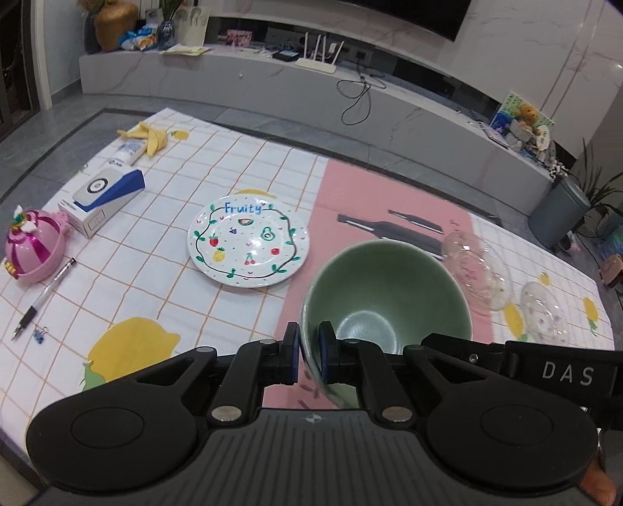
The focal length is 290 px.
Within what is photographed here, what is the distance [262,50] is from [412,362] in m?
1.65

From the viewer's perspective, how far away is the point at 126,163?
35.8cm

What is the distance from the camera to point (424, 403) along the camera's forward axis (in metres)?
0.07

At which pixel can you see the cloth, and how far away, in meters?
[164, 273], 0.291 meters

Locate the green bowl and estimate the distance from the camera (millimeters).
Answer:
(389,296), 175 millimeters

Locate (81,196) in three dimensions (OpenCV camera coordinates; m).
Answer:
(-0.304, -0.083, 0.286)

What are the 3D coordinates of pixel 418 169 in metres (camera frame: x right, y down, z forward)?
(0.540, -0.460, 1.364)

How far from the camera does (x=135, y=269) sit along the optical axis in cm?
28.4

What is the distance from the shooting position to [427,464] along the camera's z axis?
0.04 metres

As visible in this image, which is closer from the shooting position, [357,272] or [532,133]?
[357,272]

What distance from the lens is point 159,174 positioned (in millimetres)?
380

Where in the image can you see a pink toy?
[35, 245]

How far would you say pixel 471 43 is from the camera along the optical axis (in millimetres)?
1007

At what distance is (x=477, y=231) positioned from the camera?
0.47 metres

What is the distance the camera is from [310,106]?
4.182 ft

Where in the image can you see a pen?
(42, 297)

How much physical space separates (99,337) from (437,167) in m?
1.56

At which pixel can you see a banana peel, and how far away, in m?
(150,136), 0.396 m

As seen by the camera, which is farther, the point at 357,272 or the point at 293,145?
the point at 293,145

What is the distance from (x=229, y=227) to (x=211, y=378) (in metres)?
0.28

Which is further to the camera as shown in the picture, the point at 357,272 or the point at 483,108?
the point at 483,108

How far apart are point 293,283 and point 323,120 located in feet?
4.03
